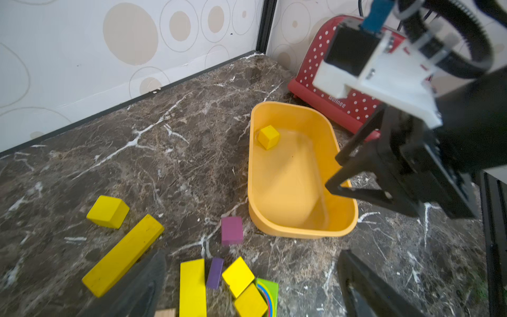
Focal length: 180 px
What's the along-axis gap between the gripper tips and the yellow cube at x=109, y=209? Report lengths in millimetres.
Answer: Ignoring sideways offset, the yellow cube at x=109, y=209 is ahead of the fingertips along the gripper's axis by 118 millimetres.
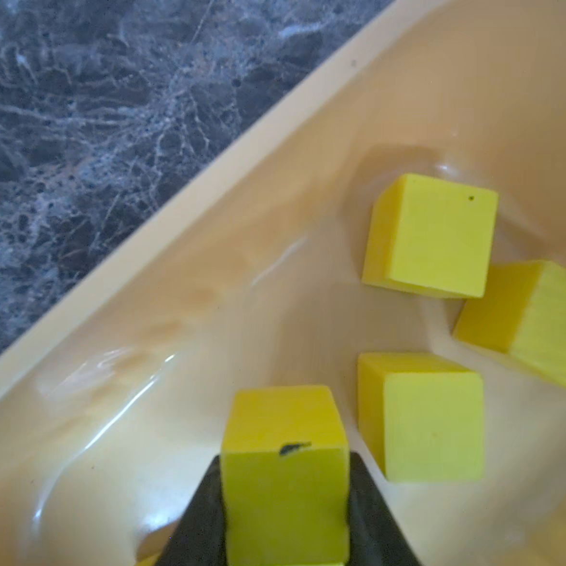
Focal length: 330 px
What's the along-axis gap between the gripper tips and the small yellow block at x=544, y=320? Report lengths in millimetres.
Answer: Ignoring sideways offset, the small yellow block at x=544, y=320 is ahead of the fingertips along the gripper's axis by 19 millimetres.
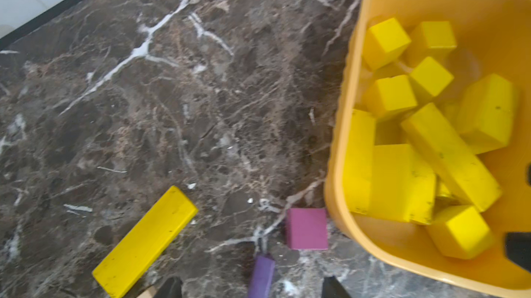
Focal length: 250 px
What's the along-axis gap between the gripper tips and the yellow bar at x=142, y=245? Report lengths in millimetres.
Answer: Ignoring sideways offset, the yellow bar at x=142, y=245 is ahead of the fingertips along the gripper's axis by 88 millimetres.
